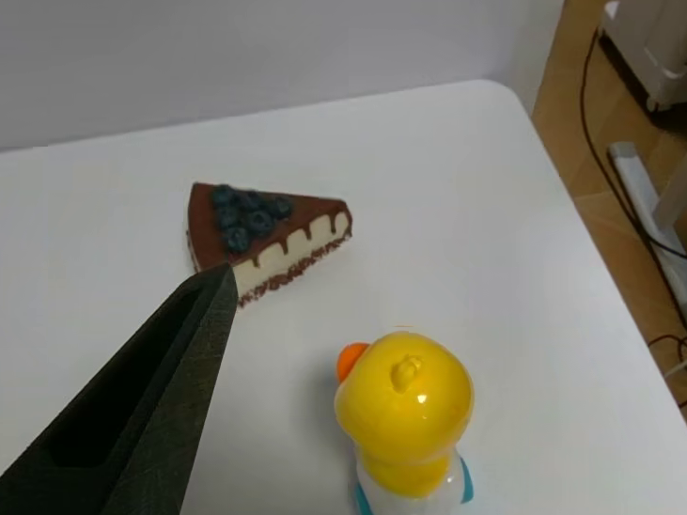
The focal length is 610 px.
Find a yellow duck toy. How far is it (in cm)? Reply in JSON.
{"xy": [406, 395], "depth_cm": 22.2}
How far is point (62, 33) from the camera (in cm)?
36.3
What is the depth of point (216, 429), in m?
0.335
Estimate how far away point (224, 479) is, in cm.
32.2
